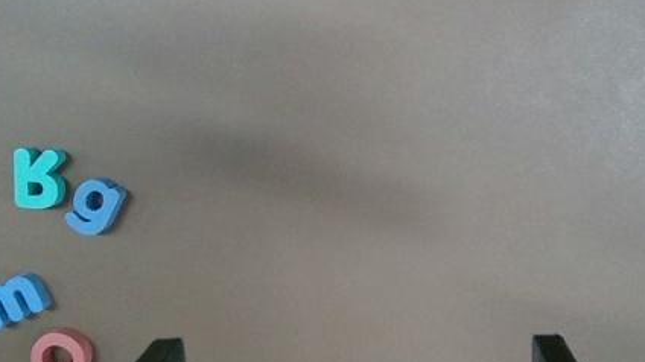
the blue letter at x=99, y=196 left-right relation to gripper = left
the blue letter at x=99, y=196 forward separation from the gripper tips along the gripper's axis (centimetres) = 17.5
